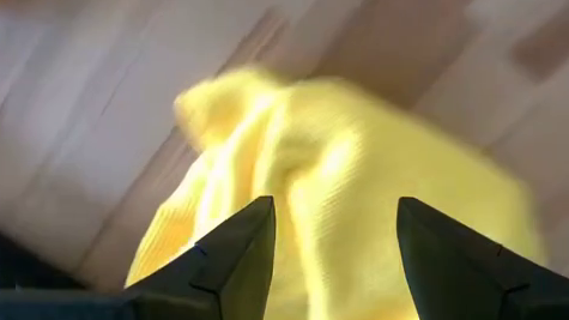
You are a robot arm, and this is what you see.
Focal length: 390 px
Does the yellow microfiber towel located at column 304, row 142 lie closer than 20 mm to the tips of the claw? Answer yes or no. no
